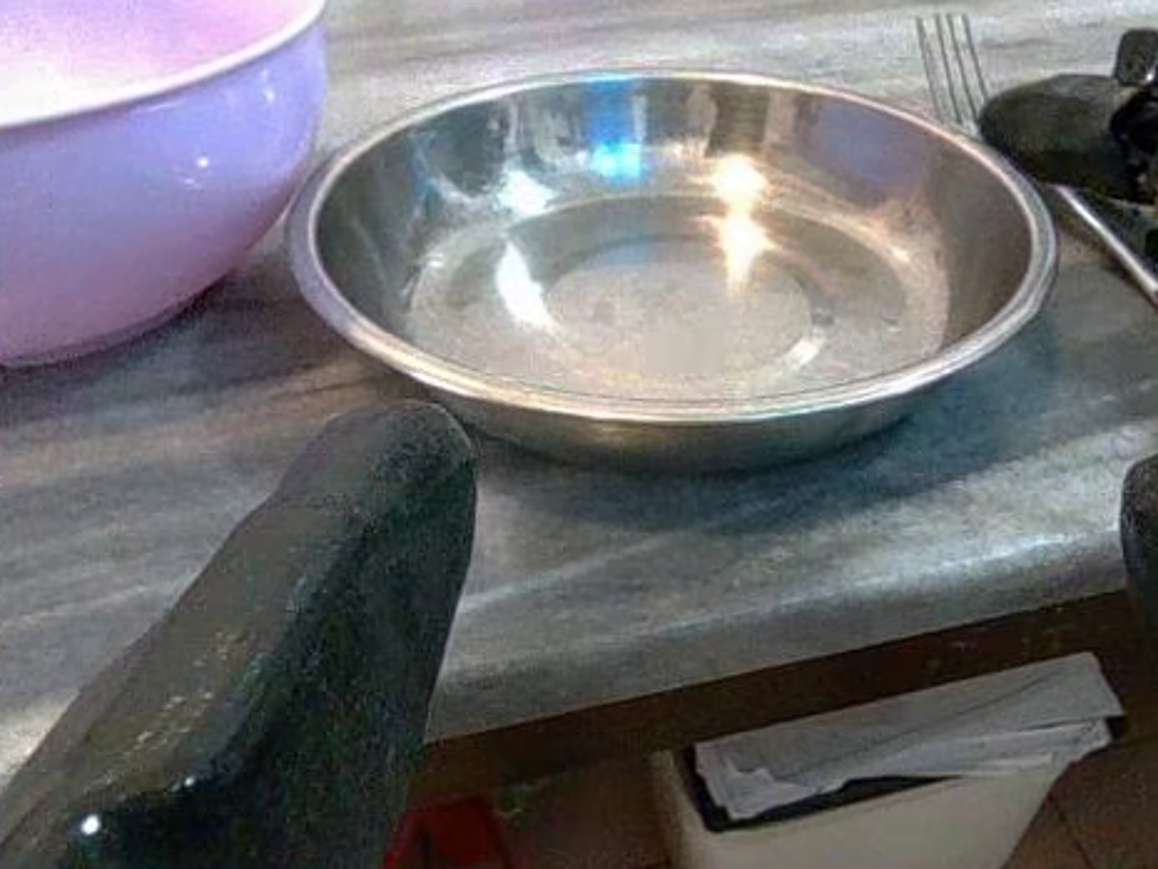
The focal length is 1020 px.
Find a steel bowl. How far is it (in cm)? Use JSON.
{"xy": [638, 270], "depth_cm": 25.0}
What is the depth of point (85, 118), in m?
0.17
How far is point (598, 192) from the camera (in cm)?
26.3
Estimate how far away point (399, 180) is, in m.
0.24
